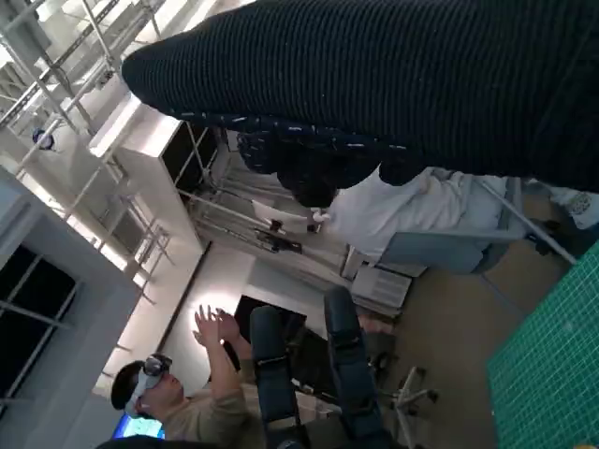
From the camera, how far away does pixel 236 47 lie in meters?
0.086

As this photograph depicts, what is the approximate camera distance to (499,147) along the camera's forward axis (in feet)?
0.244

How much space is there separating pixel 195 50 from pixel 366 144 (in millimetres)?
47

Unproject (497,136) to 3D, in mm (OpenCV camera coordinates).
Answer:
(39, -17, 73)

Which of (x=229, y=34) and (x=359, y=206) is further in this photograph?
(x=359, y=206)

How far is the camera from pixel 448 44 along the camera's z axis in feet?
0.237

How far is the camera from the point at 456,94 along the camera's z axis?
7.4 centimetres

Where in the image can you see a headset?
(156,366)

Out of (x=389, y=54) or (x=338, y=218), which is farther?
(x=338, y=218)

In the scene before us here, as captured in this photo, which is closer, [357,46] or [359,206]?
[357,46]

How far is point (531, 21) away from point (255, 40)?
0.055 meters

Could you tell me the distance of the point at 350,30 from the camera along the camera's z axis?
79 mm

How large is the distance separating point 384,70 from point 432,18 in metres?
0.013

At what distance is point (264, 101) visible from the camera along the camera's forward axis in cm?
8.7

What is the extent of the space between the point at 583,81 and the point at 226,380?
1148 mm

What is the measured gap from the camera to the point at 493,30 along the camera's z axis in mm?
68

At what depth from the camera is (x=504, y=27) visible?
6.7 cm

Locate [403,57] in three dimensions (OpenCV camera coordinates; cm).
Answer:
(2.1, -3.3, 7.6)
